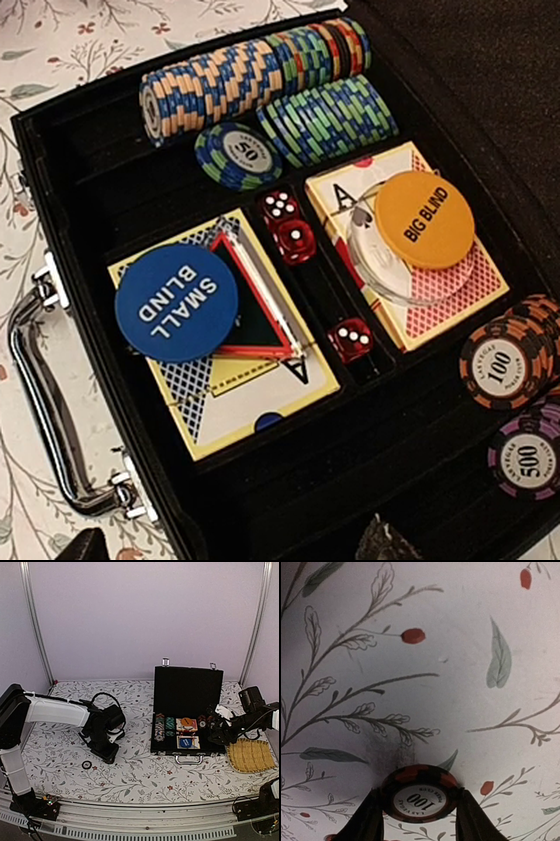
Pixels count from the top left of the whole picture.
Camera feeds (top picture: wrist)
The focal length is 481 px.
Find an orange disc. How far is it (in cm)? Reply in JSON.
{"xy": [422, 220], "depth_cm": 19.5}
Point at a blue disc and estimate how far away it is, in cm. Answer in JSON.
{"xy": [177, 307], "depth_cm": 18.2}
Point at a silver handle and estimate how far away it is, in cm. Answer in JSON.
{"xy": [47, 394], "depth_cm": 20.3}
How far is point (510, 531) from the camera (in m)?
0.168
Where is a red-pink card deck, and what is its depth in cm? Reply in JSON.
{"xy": [459, 289], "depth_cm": 19.8}
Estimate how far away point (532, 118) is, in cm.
18.7
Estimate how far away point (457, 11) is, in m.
0.195
